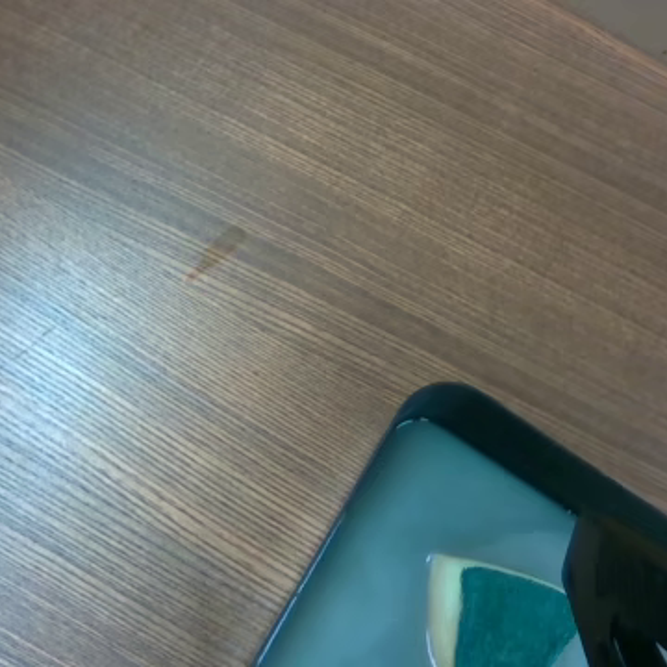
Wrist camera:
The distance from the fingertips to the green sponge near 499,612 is 17 cm.
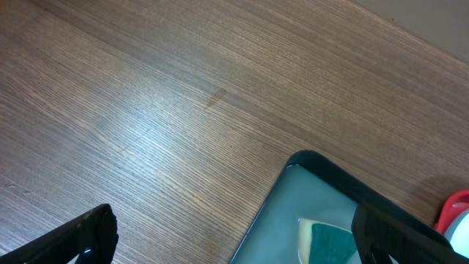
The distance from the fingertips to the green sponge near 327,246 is 17 cm.
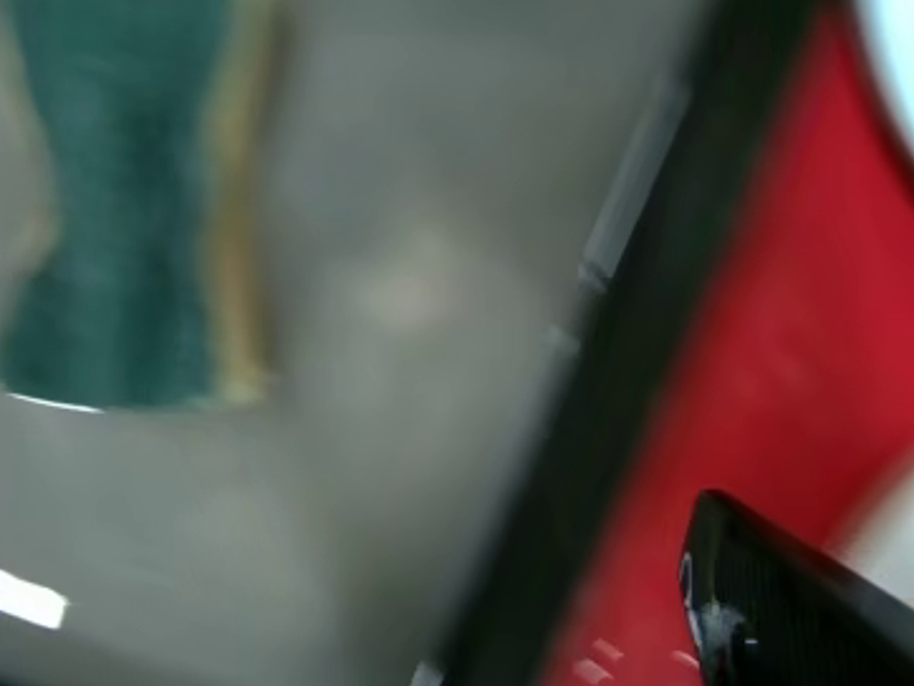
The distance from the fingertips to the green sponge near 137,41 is 11 cm.
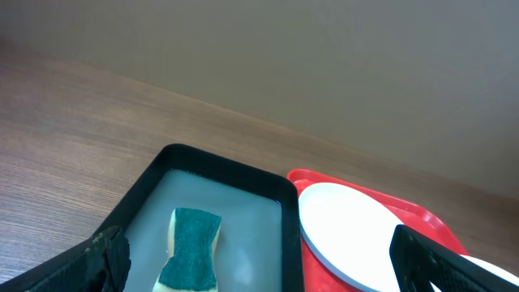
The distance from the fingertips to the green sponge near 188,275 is 16 cm.
